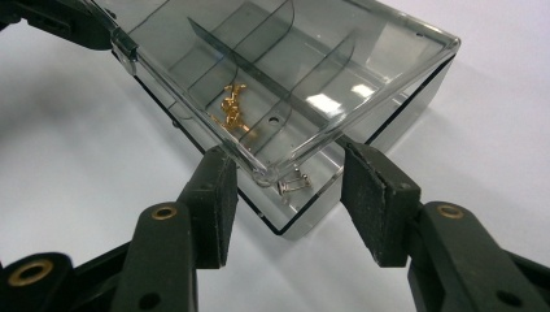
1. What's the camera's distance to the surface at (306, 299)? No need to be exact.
approx. 15 centimetres
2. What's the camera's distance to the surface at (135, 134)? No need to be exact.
approx. 23 centimetres
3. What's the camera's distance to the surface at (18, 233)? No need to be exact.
approx. 22 centimetres
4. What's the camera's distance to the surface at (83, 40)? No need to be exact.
approx. 16 centimetres
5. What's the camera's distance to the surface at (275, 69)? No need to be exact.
approx. 21 centimetres
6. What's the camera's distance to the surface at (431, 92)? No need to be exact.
approx. 16 centimetres
